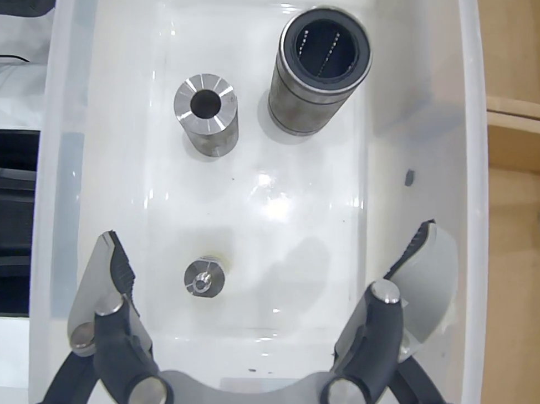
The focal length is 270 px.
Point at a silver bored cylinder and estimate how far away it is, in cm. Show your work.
Pixel: (205, 101)
Edge pixels: (176, 116), (237, 114)
Size in pixels = √((237 - 176)² + (116 - 114)²) = 61 px
Physical size ≈ 3.6 cm
Distance = focal length · physical size / size in pixels = 270 · 3.6 / 61 = 15.9 cm
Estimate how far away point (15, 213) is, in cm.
47.8
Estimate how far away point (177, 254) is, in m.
0.204
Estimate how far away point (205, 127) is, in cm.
15.6
